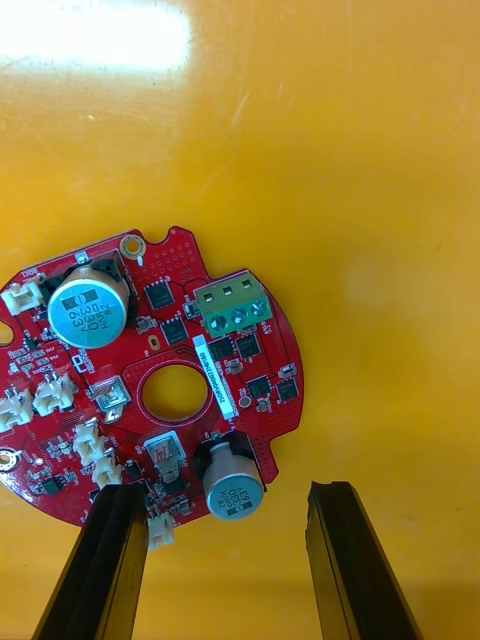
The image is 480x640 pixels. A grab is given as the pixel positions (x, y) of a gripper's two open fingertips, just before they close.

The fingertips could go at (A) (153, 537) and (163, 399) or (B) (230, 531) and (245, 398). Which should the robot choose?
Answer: B

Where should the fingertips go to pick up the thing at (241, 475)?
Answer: [[166, 488], [290, 451]]

